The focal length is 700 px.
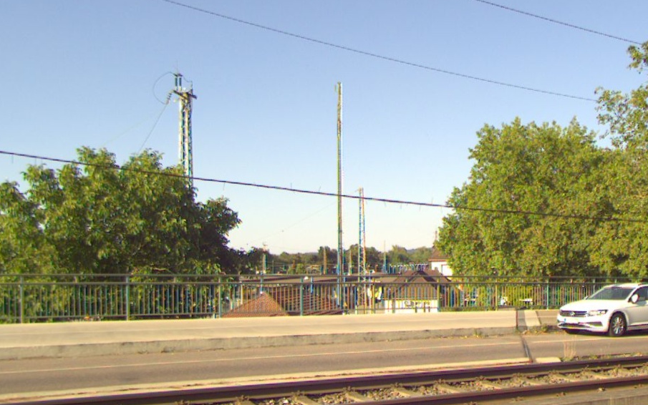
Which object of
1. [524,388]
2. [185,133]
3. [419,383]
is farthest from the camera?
[185,133]

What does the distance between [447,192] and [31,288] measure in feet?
173

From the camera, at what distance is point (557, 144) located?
204ft

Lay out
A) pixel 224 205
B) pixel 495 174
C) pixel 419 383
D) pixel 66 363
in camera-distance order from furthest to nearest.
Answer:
pixel 495 174, pixel 224 205, pixel 66 363, pixel 419 383

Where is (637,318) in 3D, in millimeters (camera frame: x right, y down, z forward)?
(8985, 3151, 19369)

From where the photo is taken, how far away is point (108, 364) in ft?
37.9

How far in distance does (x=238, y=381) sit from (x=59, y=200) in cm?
1604

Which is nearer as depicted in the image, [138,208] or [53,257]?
[53,257]

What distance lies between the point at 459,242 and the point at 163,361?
57643mm

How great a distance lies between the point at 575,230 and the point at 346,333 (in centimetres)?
2169

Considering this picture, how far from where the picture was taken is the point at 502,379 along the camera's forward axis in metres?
7.59

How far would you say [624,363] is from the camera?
32.4 ft

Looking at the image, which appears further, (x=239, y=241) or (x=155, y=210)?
(x=239, y=241)

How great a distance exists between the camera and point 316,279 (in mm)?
22124

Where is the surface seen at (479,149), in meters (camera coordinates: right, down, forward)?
(14.79, -4.87, 66.61)

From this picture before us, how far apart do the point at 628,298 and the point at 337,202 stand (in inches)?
2083

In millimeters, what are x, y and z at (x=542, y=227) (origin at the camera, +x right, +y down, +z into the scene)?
(11359, 1245, 35928)

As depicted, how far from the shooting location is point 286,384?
8.02 m

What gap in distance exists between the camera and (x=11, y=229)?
2277 cm

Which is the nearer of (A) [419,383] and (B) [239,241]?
(A) [419,383]

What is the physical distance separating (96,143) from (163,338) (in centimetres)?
1316

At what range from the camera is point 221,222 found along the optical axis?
2776 cm

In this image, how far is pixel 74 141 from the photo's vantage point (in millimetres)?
25474
